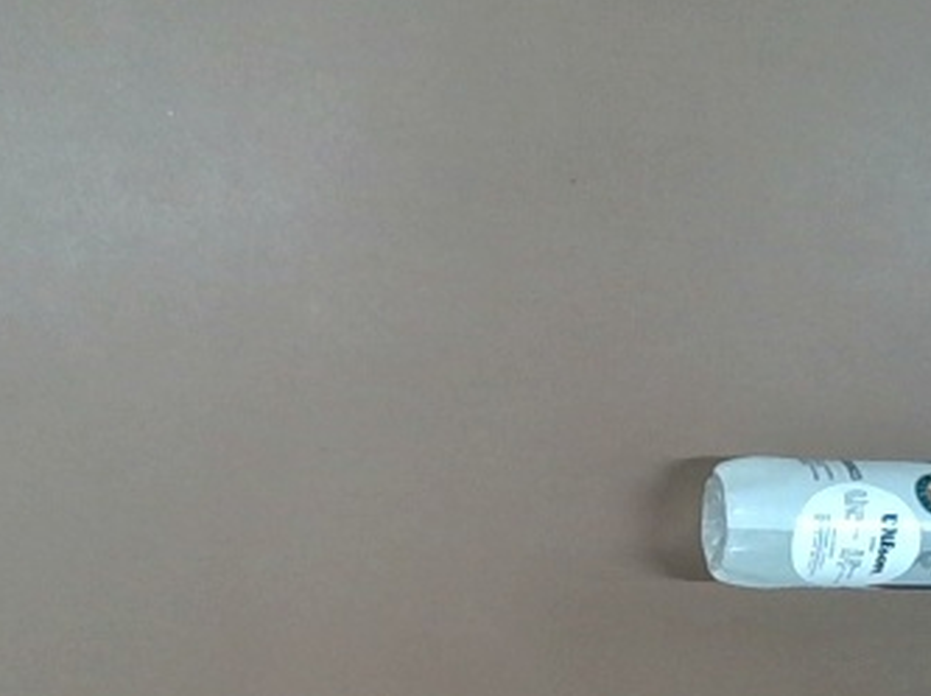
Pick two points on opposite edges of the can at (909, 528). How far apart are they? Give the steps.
Actual size ≈ 7.0 cm
Edges: (908, 588), (911, 462)
Size in pixels = √((911 − 908)² + (588 − 462)²) = 126 px
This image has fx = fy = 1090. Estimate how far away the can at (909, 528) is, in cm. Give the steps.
Depth = focal length × actual size ÷ size in pixels = 1090 × 7.0 ÷ 126 = 60.6 cm
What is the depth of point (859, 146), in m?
0.623
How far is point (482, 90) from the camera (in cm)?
62.2
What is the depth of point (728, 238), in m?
0.634
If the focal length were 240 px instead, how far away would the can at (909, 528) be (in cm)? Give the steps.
Depth = focal length × actual size ÷ size in pixels = 240 × 7.0 ÷ 126 = 13.3 cm
